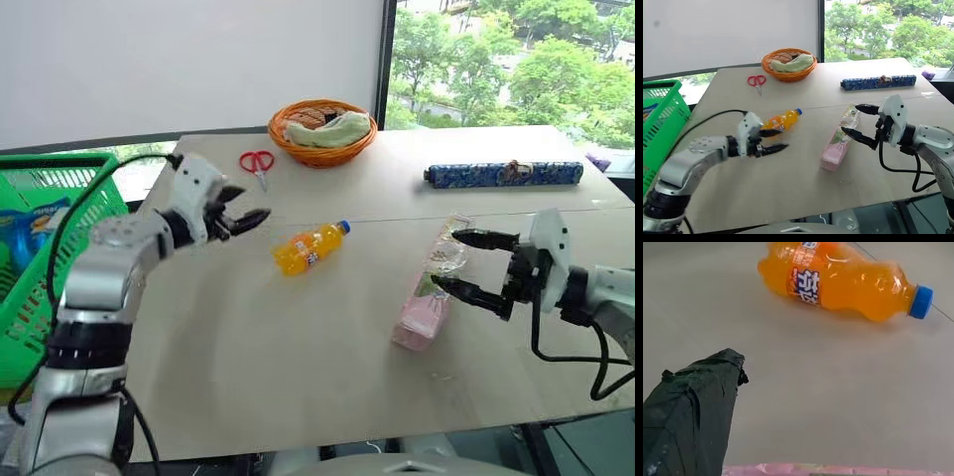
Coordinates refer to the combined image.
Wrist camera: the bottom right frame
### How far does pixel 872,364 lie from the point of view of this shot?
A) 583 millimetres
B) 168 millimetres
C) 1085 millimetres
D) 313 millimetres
D

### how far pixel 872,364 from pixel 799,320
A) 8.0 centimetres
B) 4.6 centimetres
A

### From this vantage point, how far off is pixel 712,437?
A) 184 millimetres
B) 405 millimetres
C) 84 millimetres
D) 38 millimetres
C

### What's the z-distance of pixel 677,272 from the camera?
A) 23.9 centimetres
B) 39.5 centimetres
B

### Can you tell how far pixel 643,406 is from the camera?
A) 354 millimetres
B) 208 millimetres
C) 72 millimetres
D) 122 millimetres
C

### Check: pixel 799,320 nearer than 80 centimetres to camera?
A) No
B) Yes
B

